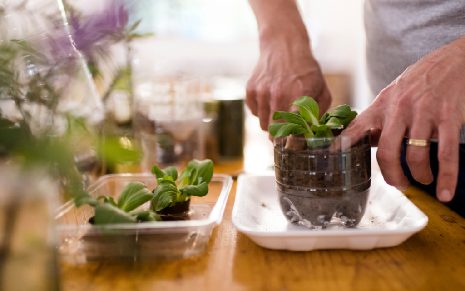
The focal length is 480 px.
Give the true size of the leafy green plant at pixel (311, 117) along its longest axis. I need it in cm. Roughly is fine. 8
